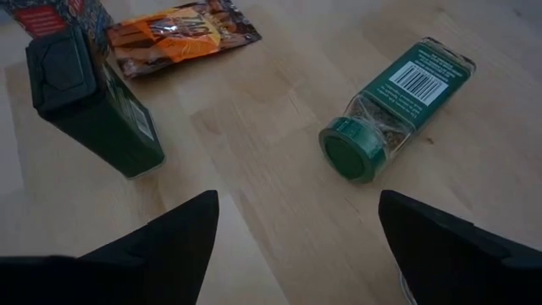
### Tapping the green-lidded jar on its right edge sends it which way, toward the centre or away from the centre of the image?
toward the centre

### If you traced a finger across the picture starting from its left side, would it hit the green-lidded jar after the orange packet at x=182, y=35?
yes

### If the photo were mistakenly rotated 180 degrees and then flipped top-to-bottom, which side of centre would the orange packet at x=182, y=35 be on, left or right?
right

